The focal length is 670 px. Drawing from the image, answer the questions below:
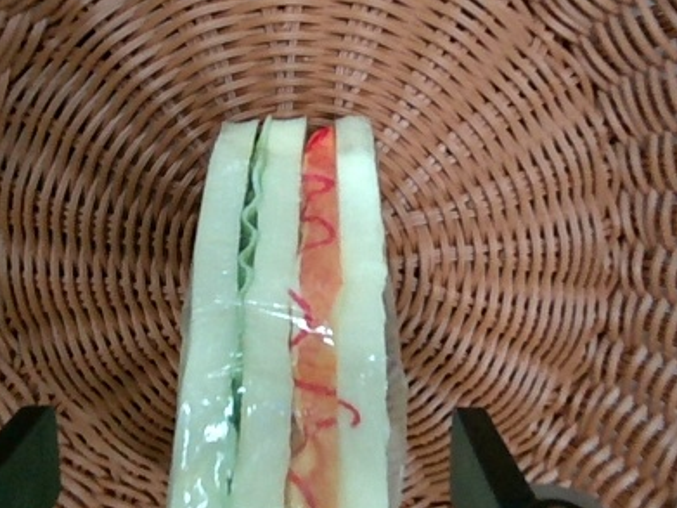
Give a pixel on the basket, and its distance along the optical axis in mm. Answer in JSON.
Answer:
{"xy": [582, 91], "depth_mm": 222}

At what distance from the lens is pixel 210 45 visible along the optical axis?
0.680 feet

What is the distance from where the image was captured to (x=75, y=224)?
22.3 cm

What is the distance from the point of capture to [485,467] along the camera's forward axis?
4.93 inches

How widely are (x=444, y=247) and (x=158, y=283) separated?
3.88 inches

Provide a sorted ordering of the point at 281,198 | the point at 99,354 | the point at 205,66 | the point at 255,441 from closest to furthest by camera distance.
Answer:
1. the point at 255,441
2. the point at 281,198
3. the point at 205,66
4. the point at 99,354

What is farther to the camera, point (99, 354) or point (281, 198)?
point (99, 354)

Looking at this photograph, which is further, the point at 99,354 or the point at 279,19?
the point at 99,354

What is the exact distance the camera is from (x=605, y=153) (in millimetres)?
229

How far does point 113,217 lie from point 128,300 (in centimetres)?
3.0

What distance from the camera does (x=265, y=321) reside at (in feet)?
0.56

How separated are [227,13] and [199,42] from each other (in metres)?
0.01

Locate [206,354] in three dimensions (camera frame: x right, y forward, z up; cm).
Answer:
(-3.3, 16.9, -2.5)

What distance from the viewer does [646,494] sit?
22.6cm

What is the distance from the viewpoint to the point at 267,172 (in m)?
0.19

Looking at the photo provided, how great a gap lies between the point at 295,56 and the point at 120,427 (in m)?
0.15

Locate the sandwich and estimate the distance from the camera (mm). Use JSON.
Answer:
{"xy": [290, 385], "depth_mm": 164}

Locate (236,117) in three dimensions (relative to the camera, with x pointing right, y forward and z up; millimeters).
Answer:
(-33, 214, 44)

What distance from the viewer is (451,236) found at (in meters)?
0.23
